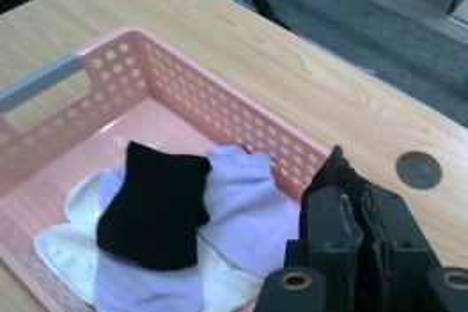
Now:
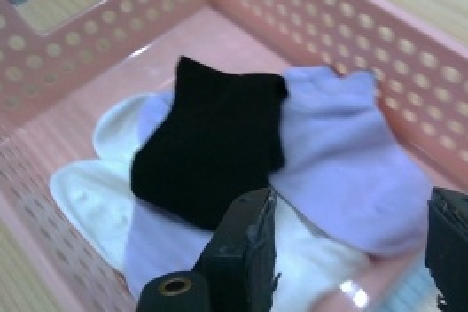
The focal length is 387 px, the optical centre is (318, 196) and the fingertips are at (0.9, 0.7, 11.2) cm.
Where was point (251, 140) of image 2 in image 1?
[183, 205]
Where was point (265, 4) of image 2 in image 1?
[192, 101]
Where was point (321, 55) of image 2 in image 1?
[235, 138]
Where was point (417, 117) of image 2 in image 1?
[300, 182]
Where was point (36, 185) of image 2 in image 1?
[23, 244]
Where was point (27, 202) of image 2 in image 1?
[24, 257]
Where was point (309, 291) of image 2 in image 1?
[227, 306]
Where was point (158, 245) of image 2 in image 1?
[118, 283]
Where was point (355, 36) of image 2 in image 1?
[254, 129]
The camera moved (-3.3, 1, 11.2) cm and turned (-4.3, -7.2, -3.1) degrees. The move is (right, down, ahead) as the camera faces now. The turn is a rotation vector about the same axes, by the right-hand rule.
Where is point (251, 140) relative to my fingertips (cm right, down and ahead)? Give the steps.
Match in image 1: (183, 205)
Lens distortion: small
With the camera's turn undone = (183, 205) rotated by (4.3, 7.2, 3.1) degrees = (236, 170)
Parallax in y = 170 - 140 = 30 px
Pixels from centre = 170 - 196 = -26 px
Depth = (focal length * move down - pixels from centre * move ahead) / parallax = (387 * 1 - (-26) * 11.2) / 30 = (387 - (-291.2)) / 30 = 678.2 / 30 = 22.6 cm
Right of the camera = (x - centre x) * depth / focal length = (251 - 318) * 22.6 / 387 = -3.9 cm
Down from the camera = (y - centre y) * depth / focal length = (140 - 196) * 22.6 / 387 = -3.3 cm
Offset = (right, down, depth) - fingertips = (-3.9, -3.3, 22.6) - (0.9, 0.7, 11.2) = (-4.8, -4.0, 11.4) cm
Between the fingers? no
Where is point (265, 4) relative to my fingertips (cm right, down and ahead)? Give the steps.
Match in image 1: (192, 101)
Lens distortion: small
With the camera's turn undone = (192, 101) rotated by (4.3, 7.2, 3.1) degrees = (248, 68)
Parallax in y = 68 - 4 = 64 px
Pixels from centre = 68 - 196 = -128 px
Depth = (focal length * move down - pixels from centre * move ahead) / parallax = (387 * 1 - (-128) * 11.2) / 64 = (387 - (-1433.6)) / 64 = 1820.6 / 64 = 28.4 cm
Right of the camera ≈ -4.0 cm
Down from the camera ≈ -14.2 cm
Offset = (right, down, depth) - fingertips = (-4.0, -14.2, 28.4) - (0.9, 0.7, 11.2) = (-4.9, -14.9, 17.2) cm
Between the fingers? no
